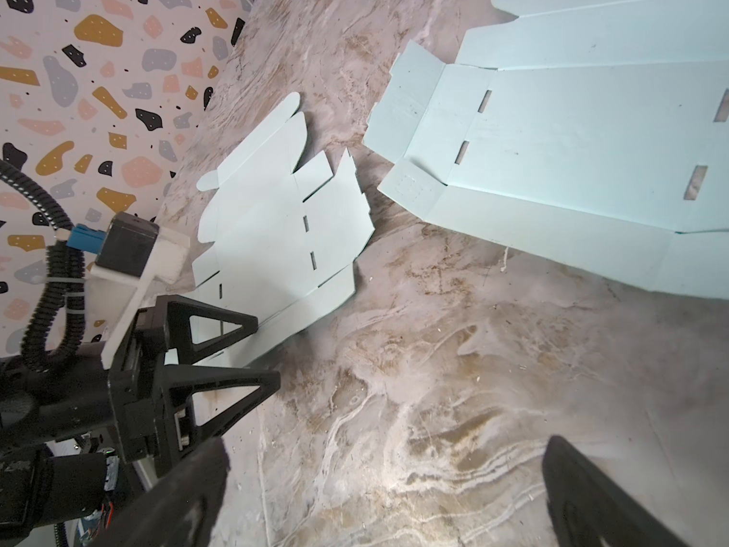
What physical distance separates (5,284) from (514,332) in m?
0.750

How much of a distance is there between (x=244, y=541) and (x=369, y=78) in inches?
16.97

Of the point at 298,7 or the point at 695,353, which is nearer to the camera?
the point at 695,353

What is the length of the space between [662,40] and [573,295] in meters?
0.162

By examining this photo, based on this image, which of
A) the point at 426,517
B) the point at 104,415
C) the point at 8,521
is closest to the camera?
the point at 426,517

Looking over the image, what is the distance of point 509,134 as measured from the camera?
0.771 feet

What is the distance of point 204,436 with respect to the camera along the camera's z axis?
0.230 m

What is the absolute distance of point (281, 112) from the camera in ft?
1.465

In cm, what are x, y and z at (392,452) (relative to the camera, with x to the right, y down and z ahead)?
(2.0, 11.5, 22.2)

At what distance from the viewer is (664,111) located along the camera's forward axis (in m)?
0.179

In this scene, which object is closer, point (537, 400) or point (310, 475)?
point (537, 400)

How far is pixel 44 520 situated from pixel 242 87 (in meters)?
0.575

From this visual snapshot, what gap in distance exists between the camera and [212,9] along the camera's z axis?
2.130 feet

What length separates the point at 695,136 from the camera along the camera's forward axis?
167 millimetres

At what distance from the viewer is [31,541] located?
498 millimetres

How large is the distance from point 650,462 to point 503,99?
236 millimetres

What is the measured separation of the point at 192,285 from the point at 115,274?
0.810ft

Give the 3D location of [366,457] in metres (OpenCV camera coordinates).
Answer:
(0.003, 0.123, 0.232)

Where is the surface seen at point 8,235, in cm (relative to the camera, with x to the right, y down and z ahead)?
(-55.3, -5.6, 54.1)

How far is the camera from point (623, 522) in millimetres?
61

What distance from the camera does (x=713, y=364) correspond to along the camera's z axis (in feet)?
0.463

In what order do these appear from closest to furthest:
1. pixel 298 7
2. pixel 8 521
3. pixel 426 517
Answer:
pixel 426 517
pixel 8 521
pixel 298 7

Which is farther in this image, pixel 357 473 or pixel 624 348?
pixel 357 473
